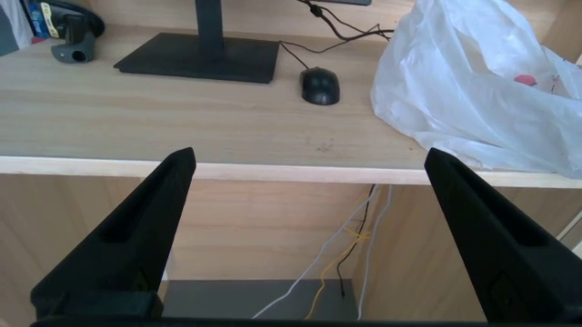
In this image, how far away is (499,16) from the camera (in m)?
0.41

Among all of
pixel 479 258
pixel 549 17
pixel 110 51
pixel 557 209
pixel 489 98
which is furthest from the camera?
pixel 549 17

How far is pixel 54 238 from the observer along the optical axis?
1.813ft

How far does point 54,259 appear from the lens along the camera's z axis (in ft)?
1.83

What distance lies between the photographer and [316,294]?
46.42 inches

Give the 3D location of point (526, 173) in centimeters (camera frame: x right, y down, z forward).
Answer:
(23.8, 0.4, 30.1)

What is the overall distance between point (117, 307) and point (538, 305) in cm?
9.5

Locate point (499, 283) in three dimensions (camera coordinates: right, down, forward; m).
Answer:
(0.059, 0.033, 0.084)

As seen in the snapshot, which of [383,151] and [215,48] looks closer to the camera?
[383,151]

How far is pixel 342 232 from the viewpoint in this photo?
1.05 metres

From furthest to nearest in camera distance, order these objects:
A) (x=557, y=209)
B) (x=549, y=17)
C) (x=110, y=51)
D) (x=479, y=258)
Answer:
(x=549, y=17), (x=110, y=51), (x=557, y=209), (x=479, y=258)

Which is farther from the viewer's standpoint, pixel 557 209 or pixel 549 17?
pixel 549 17

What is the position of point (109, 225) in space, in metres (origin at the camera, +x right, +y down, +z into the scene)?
(-0.051, 0.016, 0.083)

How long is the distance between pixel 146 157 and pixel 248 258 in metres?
0.95

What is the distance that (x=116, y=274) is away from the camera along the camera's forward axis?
0.07m

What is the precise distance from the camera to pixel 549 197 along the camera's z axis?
16.61 inches

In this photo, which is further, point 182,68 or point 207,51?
point 207,51

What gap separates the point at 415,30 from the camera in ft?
1.20

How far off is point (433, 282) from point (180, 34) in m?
0.77

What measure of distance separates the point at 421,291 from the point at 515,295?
0.76 metres

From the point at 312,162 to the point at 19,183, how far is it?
0.49 metres

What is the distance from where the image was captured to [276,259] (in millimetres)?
1164

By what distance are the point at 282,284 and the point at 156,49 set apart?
3.250 feet
